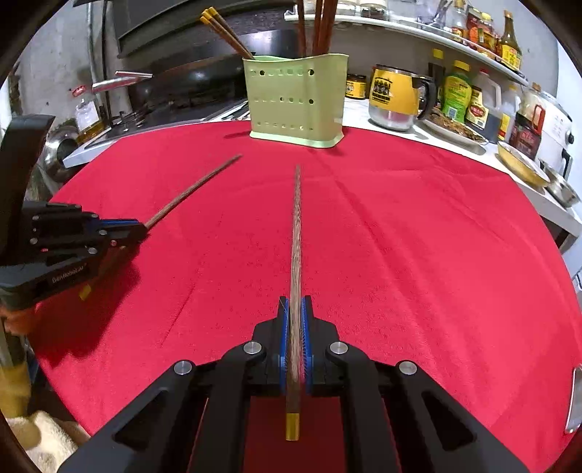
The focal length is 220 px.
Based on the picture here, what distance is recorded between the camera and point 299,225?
175 mm

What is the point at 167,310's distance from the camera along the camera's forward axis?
0.13 meters

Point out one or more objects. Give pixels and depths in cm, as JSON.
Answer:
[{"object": "red cloth", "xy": [418, 237], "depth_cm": 17.2}, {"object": "yellow mug", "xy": [395, 96], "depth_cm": 31.2}, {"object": "pale green perforated utensil holder", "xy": [297, 100], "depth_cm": 24.9}]

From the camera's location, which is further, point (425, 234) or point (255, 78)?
point (255, 78)

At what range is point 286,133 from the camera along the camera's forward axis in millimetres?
295

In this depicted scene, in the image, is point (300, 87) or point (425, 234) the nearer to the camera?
point (425, 234)

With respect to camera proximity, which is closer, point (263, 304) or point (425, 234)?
point (263, 304)

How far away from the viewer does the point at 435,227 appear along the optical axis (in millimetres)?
179

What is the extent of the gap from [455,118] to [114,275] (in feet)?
2.96

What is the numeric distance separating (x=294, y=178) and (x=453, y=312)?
0.20m

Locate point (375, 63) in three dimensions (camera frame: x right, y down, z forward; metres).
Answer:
(0.275, -0.618, 0.520)

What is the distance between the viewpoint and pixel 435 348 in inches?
4.30

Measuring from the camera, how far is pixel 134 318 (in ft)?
0.41

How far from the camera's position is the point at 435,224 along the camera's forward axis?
182 mm

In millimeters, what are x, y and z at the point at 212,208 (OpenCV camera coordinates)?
(-77, -38, 201)

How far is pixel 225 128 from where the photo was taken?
1.202 ft

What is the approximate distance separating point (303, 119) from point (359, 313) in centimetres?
25.5

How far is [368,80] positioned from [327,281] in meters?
0.75
